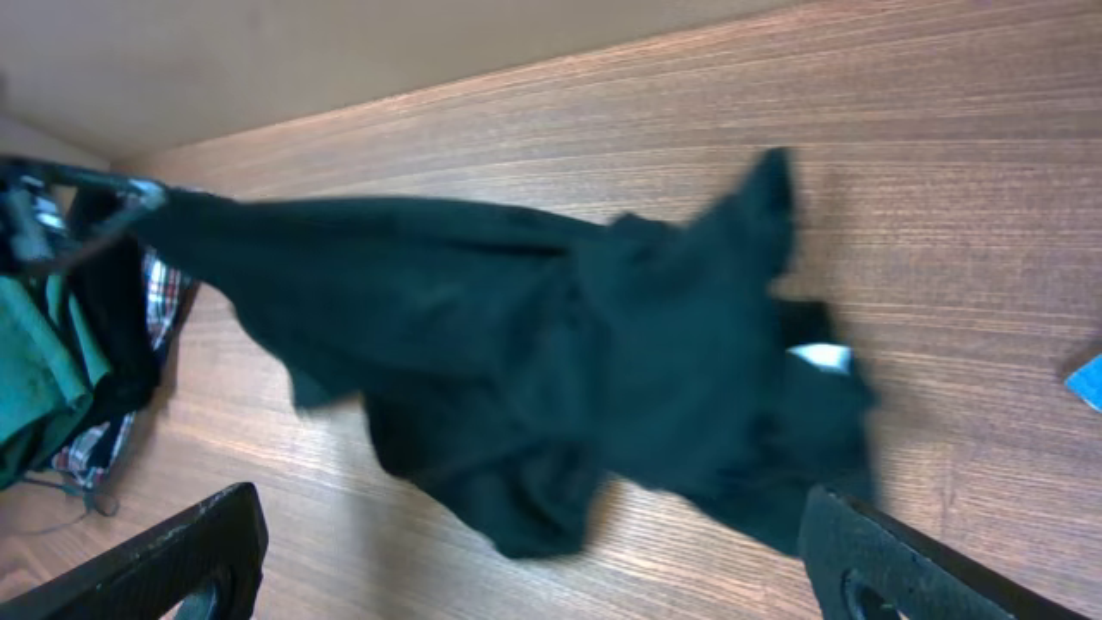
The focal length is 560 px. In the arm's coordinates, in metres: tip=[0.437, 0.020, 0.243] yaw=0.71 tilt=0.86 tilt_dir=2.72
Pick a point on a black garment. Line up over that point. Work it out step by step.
Black garment: at (557, 345)
Going straight down, the gripper lands at: (747, 503)
Offset right in the picture ≈ -0.107 m
Offset up in the picture ≈ 0.098 m
Picture right, in the arm's axes = (cos(yaw), sin(yaw)) = (cos(0.71), sin(0.71)) = (0.758, 0.652)
Picture up, in the arm's axes = (-sin(yaw), cos(yaw)) = (-0.652, 0.758)
Move = offset right · picture right + offset up · picture up = -0.107 · (0.758, 0.652) + 0.098 · (-0.652, 0.758) = (-0.145, 0.005) m
New position = tip + move = (0.437, 0.020) + (-0.145, 0.005) = (0.292, 0.025) m
Distance to move = √((-0.145)² + 0.005²) = 0.145 m
Lined up before the move (within 0.02 m)? 0.145 ≥ 0.02, so no
